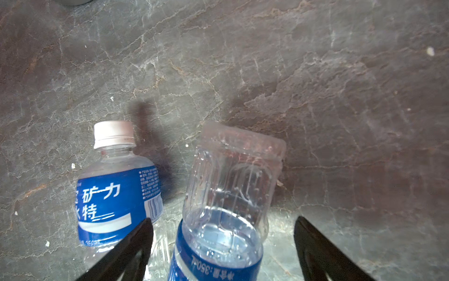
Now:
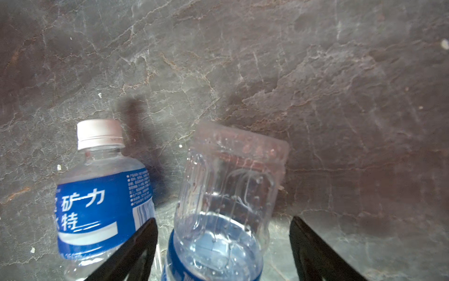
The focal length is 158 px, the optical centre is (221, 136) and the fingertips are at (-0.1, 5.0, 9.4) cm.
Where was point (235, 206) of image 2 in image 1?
[237, 200]
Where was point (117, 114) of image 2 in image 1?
[128, 116]
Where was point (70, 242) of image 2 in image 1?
[90, 230]
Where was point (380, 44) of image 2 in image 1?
[371, 51]
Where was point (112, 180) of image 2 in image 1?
[126, 175]
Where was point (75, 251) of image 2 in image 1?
[94, 238]
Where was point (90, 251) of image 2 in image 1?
[107, 239]
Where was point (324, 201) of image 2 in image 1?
[320, 197]
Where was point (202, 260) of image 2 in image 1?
[208, 245]
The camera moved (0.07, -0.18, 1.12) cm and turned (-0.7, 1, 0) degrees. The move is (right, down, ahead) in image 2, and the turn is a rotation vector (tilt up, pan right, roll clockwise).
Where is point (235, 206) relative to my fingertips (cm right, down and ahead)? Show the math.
Match in image 1: (237, 200)
Lens distortion: small
With the camera's turn undone = (237, 200) rotated by (0.7, -1, 0) degrees = (234, 198)
Parallax in y = 198 - 206 = -8 px, too small to triangulate
Depth ≈ 9.8 cm
Right of the camera ≈ 0.9 cm
Down from the camera ≈ 4.1 cm
From the fingertips = (right, down, depth) - fingertips = (0.9, 4.1, 9.8) - (-0.1, 5.0, 9.4) = (1.0, -0.9, 0.4) cm
Would closing now pinch that exact spot? maybe
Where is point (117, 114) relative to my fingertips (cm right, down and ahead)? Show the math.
Match in image 1: (128, 116)
Lens distortion: small
With the camera's turn undone = (128, 116) rotated by (0.7, -1, 0) degrees = (124, 114)
Parallax in x = 124 - 117 = 7 px, too small to triangulate
Depth ≈ 17.1 cm
Right of the camera ≈ -11.3 cm
Down from the camera ≈ -2.2 cm
From the fingertips = (right, down, depth) - fingertips = (-11.3, -2.2, 17.1) - (-0.1, 5.0, 9.4) = (-11.2, -7.2, 7.7) cm
Would closing now pinch that exact spot? no
